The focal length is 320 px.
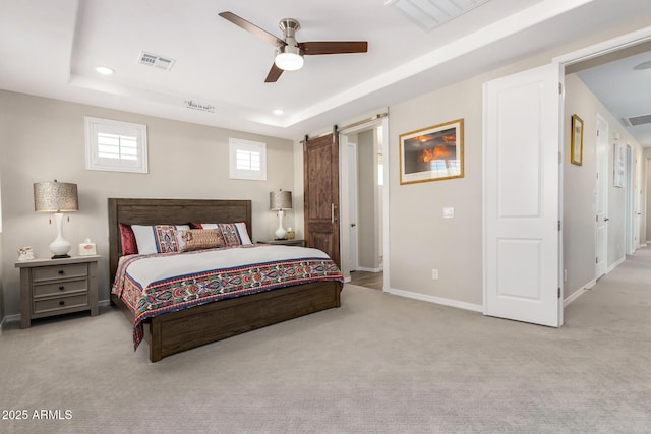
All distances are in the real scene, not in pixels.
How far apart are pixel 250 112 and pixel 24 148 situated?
8.93 feet

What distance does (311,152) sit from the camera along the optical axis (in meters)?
5.56

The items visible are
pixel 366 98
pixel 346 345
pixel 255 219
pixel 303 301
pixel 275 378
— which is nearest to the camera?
pixel 275 378

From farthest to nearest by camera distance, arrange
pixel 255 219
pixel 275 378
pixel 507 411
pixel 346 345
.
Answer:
pixel 255 219, pixel 346 345, pixel 275 378, pixel 507 411

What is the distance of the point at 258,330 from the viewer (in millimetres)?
3012

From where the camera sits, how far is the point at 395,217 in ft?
14.2

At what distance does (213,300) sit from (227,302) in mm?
147

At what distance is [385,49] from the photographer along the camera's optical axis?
3127mm

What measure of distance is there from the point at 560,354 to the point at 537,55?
2620 millimetres

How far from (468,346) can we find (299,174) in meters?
4.14

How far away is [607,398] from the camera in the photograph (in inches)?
72.2

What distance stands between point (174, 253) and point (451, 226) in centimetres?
329

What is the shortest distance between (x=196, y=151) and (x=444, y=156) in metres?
3.55

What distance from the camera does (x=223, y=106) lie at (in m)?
4.61

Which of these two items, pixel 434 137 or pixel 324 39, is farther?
pixel 434 137

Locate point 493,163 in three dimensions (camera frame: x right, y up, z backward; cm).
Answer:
(172, 55, -328)

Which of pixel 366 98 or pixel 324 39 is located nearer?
pixel 324 39

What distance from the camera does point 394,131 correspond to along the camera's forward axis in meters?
4.28

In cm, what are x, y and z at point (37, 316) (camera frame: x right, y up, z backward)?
(-293, -101, -326)

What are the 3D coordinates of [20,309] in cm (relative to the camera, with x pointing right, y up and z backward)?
(-314, -95, -330)

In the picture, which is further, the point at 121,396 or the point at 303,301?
the point at 303,301

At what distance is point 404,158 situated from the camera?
4.18 meters

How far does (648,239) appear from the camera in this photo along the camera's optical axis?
9328mm
